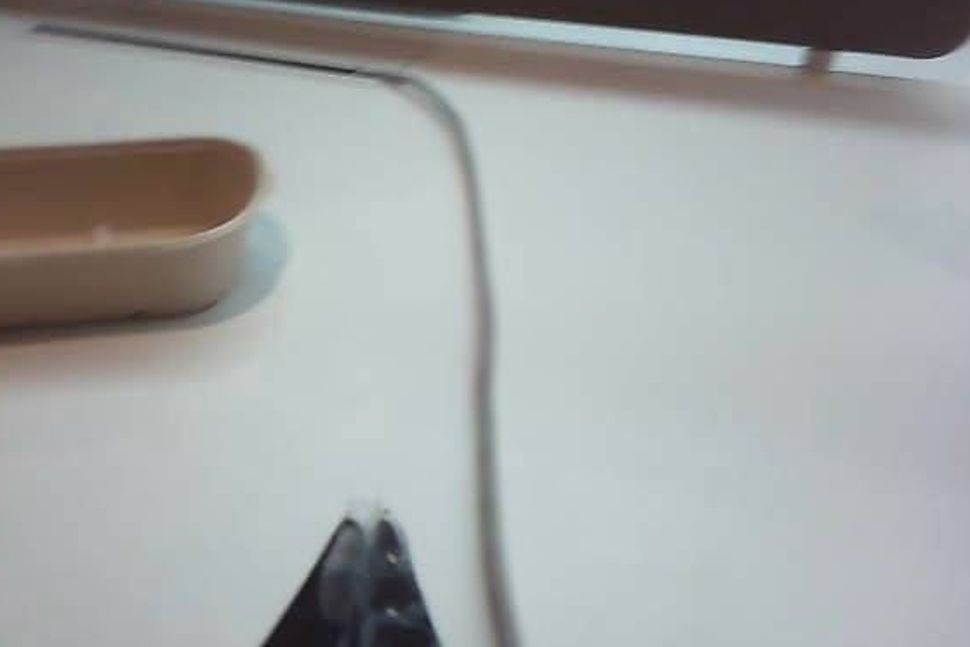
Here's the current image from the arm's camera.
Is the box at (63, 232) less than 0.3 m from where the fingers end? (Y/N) N.
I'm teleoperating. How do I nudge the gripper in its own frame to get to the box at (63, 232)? 0.198 m to the left / 0.144 m down / 0.297 m forward.
